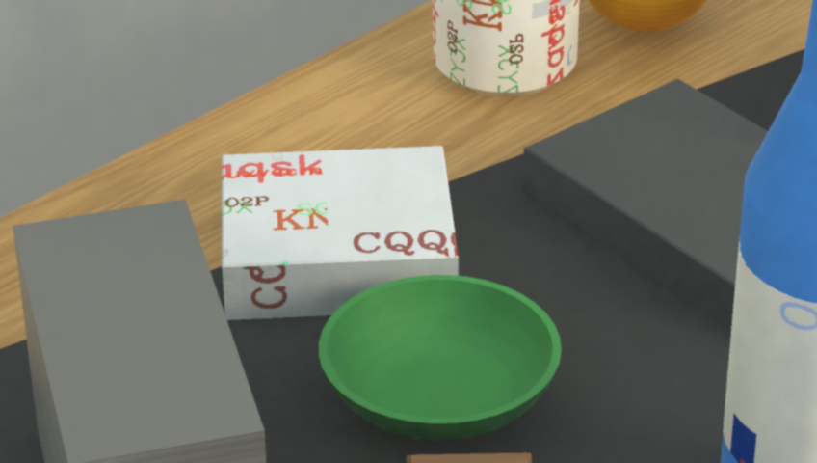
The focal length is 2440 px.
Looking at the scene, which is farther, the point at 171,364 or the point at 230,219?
the point at 230,219

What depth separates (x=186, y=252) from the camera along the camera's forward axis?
31.75 inches

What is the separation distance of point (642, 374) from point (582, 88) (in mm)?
203

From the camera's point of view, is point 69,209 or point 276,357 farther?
point 69,209

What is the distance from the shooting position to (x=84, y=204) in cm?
99.2

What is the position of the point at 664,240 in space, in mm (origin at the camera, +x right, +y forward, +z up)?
(98, 930, -3)

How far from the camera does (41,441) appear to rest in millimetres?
854

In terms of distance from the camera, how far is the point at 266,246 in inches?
36.19

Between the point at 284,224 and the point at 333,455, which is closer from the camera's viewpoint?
the point at 333,455

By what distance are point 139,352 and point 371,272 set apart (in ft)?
0.56

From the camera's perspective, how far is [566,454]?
859 millimetres

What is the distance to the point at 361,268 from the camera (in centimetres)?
91.4

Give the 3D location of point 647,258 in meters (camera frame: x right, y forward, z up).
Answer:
(0.093, 0.943, -0.011)

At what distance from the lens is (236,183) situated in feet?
3.13

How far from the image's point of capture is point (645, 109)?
100.5cm

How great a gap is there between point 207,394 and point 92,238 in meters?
0.09

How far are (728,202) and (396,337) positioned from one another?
0.15m
